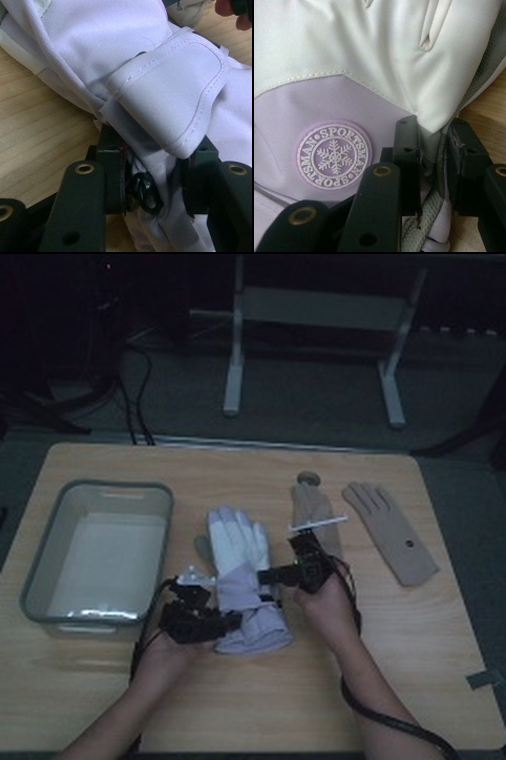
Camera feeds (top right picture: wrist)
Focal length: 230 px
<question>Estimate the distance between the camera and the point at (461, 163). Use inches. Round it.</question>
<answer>3</answer>
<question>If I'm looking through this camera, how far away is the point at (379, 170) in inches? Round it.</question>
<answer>3</answer>
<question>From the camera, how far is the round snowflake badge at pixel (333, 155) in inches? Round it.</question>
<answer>4</answer>
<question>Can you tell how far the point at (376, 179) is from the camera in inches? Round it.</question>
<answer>3</answer>
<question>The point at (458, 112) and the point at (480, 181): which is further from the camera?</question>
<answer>point at (458, 112)</answer>
